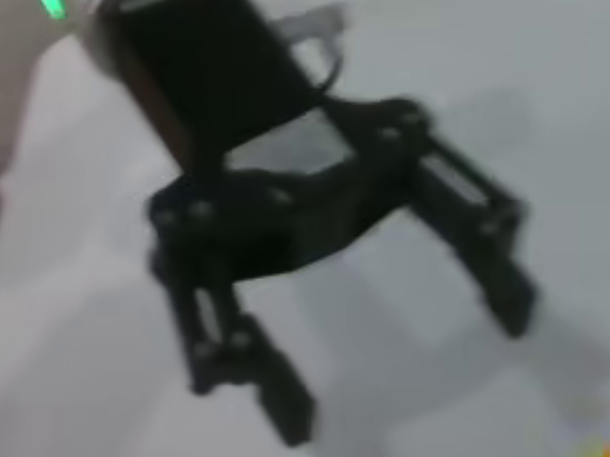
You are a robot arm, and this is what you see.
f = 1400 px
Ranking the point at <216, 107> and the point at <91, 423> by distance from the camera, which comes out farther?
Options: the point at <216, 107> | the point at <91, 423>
the point at <91, 423>
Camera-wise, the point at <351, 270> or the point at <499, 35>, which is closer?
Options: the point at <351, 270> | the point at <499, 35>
the point at <351, 270>
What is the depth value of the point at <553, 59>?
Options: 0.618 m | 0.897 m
0.618 m
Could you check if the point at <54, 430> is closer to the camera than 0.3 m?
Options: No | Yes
No
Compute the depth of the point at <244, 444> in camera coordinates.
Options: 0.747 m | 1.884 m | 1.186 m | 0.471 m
0.471 m
